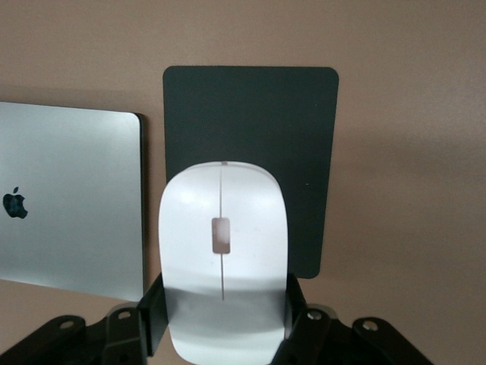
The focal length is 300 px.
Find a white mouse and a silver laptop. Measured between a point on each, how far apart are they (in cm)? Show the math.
White mouse: pixel (223, 217), depth ~ 12.6 cm
Silver laptop: pixel (71, 180), depth ~ 30.9 cm
Gap in the image plane ~ 17.6 cm
Depth gap = 30.9 - 12.6 = 18.3 cm
Total distance = sqrt(gap in the image plane**2 + depth gap**2) = sqrt(17.6**2 + 18.3**2) = 25.4 cm
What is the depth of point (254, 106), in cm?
27.4
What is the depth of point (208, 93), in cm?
27.8
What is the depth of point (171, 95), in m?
0.28
